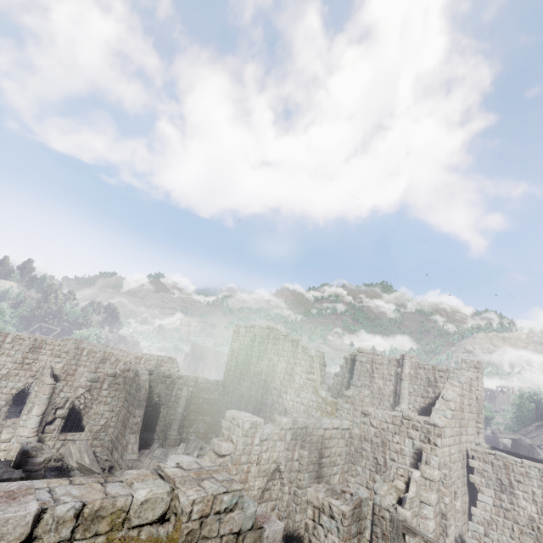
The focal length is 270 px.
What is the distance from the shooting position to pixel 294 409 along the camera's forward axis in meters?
21.7

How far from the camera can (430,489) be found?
1350 centimetres

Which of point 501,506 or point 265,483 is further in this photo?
point 501,506

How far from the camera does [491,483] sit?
652 inches

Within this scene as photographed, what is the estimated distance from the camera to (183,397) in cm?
2409

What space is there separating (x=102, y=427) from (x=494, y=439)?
2336 inches

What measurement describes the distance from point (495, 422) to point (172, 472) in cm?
6413

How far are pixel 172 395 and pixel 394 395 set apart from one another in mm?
20408

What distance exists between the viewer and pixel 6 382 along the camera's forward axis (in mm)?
19375

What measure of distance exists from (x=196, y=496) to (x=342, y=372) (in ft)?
92.0

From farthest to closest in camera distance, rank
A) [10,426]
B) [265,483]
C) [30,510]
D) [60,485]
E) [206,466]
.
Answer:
[10,426] > [265,483] > [206,466] > [60,485] > [30,510]

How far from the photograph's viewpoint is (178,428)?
23.4 metres

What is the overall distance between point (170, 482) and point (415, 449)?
1573 cm

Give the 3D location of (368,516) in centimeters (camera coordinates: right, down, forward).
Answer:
(561, 1414, 1569)

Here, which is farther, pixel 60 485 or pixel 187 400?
pixel 187 400

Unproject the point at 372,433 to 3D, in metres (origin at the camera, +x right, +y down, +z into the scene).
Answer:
(6.36, 10.22, 17.17)

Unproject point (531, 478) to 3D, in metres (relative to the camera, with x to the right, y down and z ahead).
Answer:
(14.98, 11.95, 15.64)

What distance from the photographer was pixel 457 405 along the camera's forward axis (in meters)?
17.6

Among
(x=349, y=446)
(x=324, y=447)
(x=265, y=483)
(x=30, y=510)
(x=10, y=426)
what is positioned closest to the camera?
(x=30, y=510)

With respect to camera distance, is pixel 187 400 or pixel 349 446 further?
pixel 187 400

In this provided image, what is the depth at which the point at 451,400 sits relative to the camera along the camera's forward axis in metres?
17.0

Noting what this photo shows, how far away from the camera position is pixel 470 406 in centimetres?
1994

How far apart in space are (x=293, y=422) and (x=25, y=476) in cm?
1309
